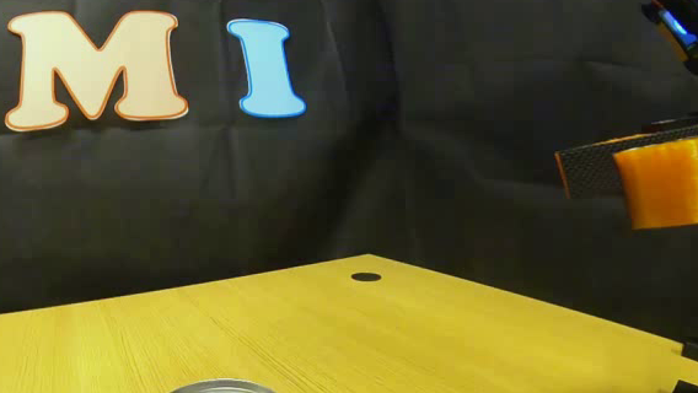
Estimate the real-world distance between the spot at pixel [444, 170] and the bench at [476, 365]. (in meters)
approx. 0.672 m
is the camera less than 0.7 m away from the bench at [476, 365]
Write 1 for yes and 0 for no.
1
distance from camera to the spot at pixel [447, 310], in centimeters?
approx. 52.6 cm
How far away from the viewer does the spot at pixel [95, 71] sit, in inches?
approx. 22.5 in
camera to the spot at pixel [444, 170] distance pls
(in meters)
approx. 0.963 m
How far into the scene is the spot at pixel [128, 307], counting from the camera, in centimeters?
approx. 47.4 cm
